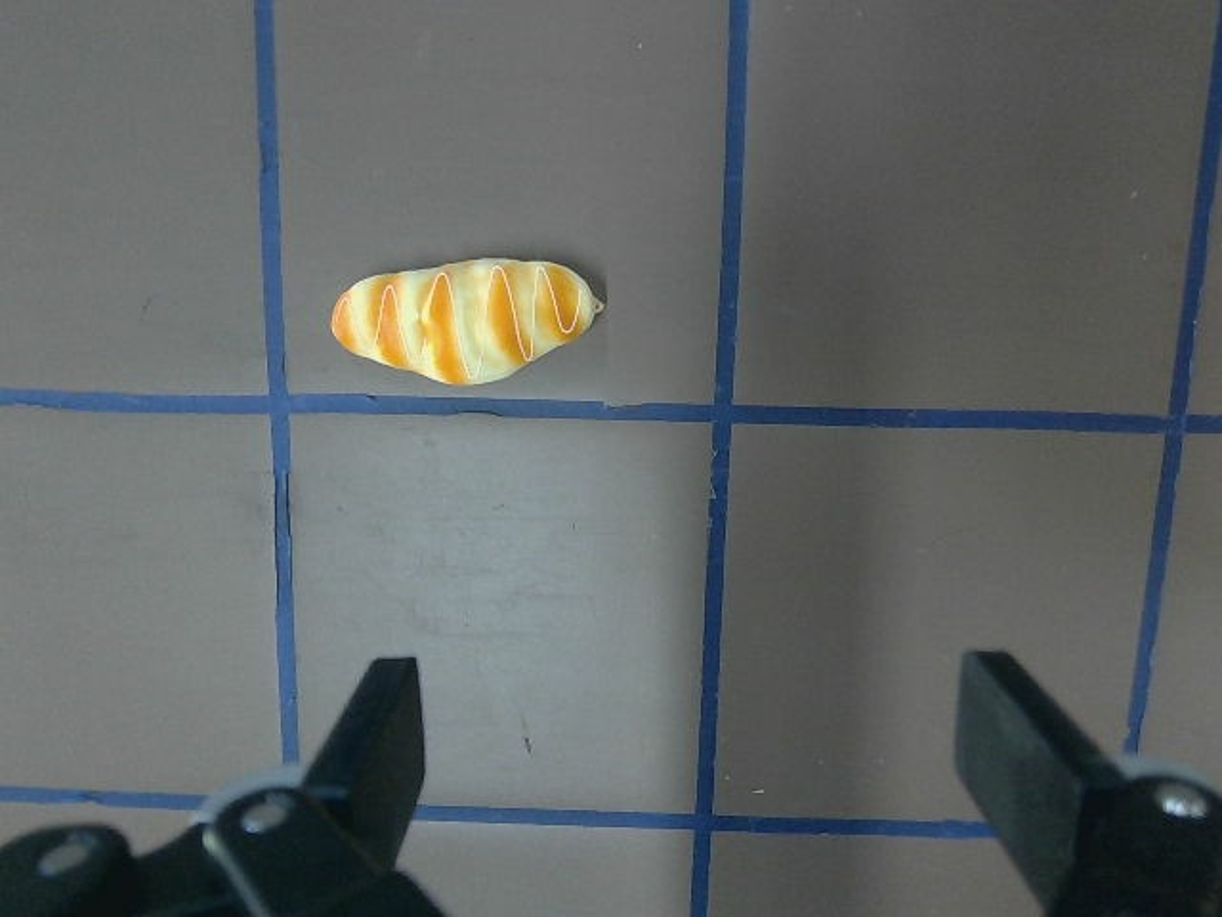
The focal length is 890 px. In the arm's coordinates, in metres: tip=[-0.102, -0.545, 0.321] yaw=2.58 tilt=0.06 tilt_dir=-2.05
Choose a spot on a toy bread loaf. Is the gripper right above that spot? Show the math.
Toy bread loaf: pixel (464, 323)
Where the gripper would land: (665, 437)
Error right in the image ≈ -0.097 m
Error up in the image ≈ 0.063 m
Image right, in the arm's axes = (cos(yaw), sin(yaw)) = (cos(2.58), sin(2.58)) = (-0.846, 0.533)
Image up, in the arm's axes = (-sin(yaw), cos(yaw)) = (-0.533, -0.846)
Move = error right × image right + error up × image up = -0.097 × (-0.846, 0.533) + 0.063 × (-0.533, -0.846) = (0.048, -0.105) m
Target = tip + move = (-0.102, -0.545) + (0.048, -0.105) = (-0.054, -0.650) m
Length of the move = √(0.048² + (-0.105)²) = 0.115 m
Lined up (within 0.02 m)? 0.115 ≥ 0.02, so no
